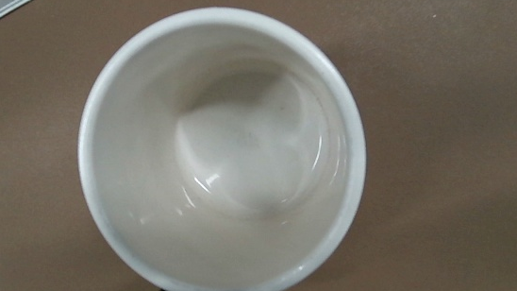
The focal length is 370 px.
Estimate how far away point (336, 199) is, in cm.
11.1
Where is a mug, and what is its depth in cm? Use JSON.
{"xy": [221, 152], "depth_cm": 20.1}
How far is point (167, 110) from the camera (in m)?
0.183
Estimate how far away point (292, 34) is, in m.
0.107
